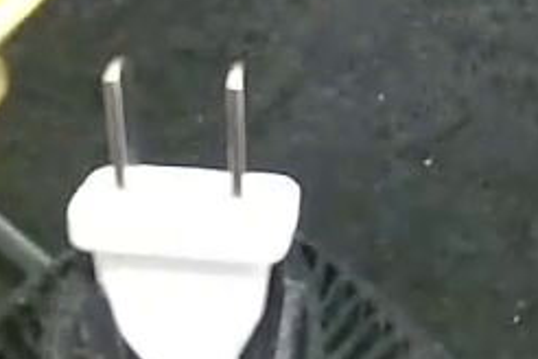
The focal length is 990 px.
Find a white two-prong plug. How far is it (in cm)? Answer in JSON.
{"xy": [189, 244], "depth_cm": 11.2}
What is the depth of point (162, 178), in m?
0.118
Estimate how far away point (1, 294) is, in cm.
15.4
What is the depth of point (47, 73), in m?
0.154
